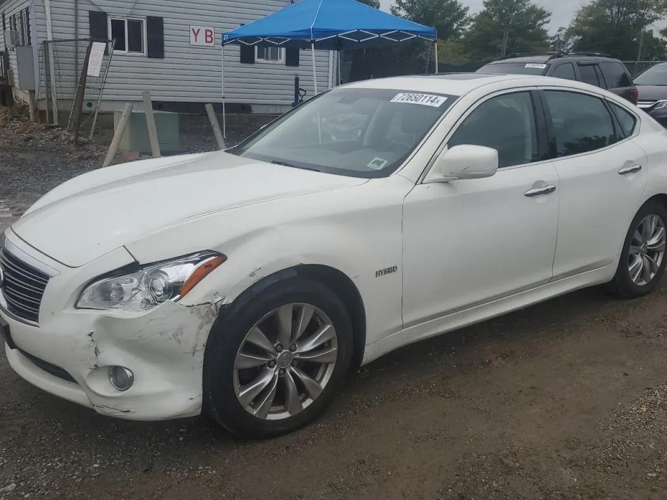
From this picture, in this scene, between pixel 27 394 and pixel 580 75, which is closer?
pixel 27 394

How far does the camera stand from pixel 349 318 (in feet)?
10.6

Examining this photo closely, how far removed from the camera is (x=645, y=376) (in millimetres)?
3775

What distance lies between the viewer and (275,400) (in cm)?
317

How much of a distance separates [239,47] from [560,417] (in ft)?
58.6

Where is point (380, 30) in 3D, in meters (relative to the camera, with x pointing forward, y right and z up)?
(12.15, 0.83, 3.90)

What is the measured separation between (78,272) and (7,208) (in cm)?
579

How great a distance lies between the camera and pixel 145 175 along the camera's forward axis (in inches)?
152

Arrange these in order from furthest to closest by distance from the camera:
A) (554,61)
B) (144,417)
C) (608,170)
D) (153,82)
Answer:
1. (153,82)
2. (554,61)
3. (608,170)
4. (144,417)

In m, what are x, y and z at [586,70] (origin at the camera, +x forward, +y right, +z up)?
(11.58, 4.30, 3.06)

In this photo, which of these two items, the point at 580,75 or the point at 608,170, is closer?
the point at 608,170

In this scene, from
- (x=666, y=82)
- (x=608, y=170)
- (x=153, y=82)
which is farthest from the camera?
(x=153, y=82)

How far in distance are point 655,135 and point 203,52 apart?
52.3 feet

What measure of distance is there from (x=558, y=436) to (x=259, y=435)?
1362 millimetres

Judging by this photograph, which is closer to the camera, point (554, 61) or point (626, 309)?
point (626, 309)

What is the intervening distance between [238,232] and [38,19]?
1640 centimetres

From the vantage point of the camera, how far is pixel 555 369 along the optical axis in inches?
153

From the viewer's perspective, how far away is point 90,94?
17.3m

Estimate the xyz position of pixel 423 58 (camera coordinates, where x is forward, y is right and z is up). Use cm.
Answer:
(2604, 342, 730)

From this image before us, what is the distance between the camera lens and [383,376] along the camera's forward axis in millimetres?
3795

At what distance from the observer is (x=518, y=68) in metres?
11.6

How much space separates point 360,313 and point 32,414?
5.32 ft

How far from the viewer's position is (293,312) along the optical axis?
120 inches
